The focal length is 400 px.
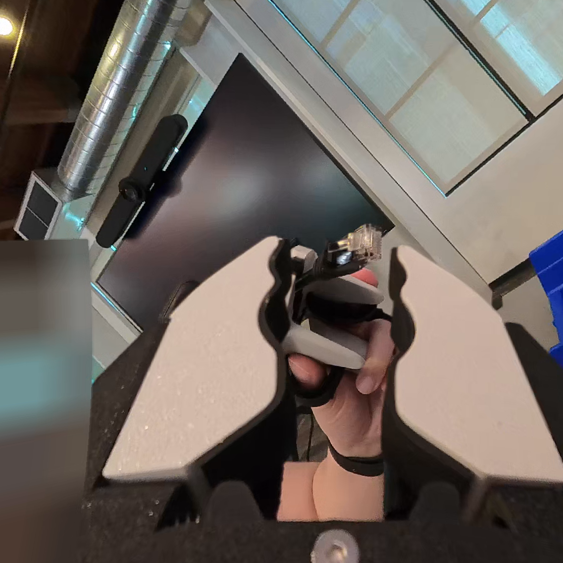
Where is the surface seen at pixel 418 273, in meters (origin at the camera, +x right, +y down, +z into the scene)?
(0.038, -0.002, 0.104)

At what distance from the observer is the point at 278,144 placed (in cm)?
174.6

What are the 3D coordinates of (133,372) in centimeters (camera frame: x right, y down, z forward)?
(-2.8, 1.8, 8.3)

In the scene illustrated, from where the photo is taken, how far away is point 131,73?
9.084 feet

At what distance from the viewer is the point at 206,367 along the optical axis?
0.08m

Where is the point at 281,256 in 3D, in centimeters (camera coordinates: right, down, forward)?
(0.1, -0.8, 12.1)

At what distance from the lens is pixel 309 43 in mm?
2836

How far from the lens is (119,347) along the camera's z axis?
4239mm

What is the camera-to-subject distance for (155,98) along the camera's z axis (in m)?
3.52

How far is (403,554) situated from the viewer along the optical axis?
0.05 m

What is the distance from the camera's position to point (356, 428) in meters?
0.26

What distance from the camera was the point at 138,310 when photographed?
2.53 metres
